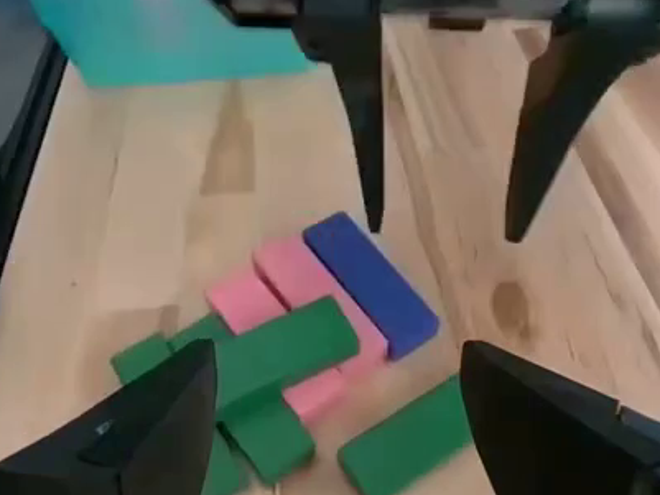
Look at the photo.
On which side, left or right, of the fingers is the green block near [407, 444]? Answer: Right, I think.
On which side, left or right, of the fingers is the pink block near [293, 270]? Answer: Left, I think.
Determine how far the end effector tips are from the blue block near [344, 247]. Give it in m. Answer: Distance is 0.144 m.
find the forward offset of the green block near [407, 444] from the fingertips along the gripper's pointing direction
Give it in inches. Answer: 2.7 in more.
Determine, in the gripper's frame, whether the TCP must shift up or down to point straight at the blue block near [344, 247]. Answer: To aim directly at the blue block near [344, 247], the end effector must shift, in its own frame, down.
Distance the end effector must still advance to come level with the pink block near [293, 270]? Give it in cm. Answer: Around 13.2 cm to go.
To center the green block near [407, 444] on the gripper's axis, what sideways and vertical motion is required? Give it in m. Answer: It's 0.028 m right and 0.075 m down in the gripper's frame.
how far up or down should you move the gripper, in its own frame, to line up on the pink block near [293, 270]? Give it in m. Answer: The gripper's vertical error to the pink block near [293, 270], expressed in its own frame, is 0.030 m down.
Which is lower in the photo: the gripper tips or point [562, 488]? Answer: In the photo, point [562, 488] appears lower than the gripper tips.
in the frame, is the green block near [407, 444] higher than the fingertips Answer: No.
